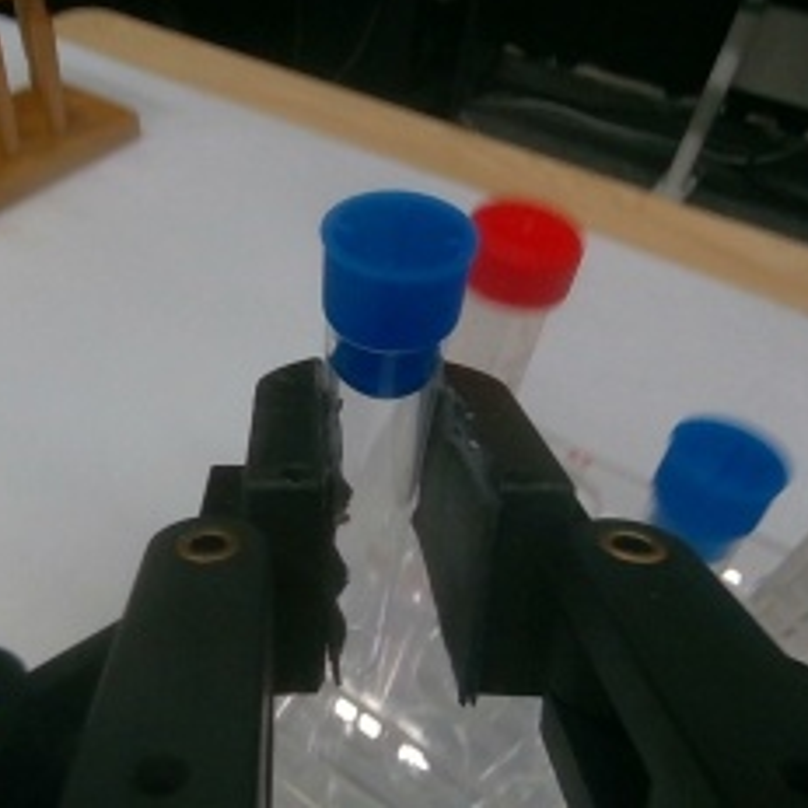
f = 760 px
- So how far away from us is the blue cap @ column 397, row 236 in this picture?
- Around 6.6 cm.
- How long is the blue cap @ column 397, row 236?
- Somewhere around 1.8 cm.
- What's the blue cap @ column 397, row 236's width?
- Somewhere near 1.2 cm.
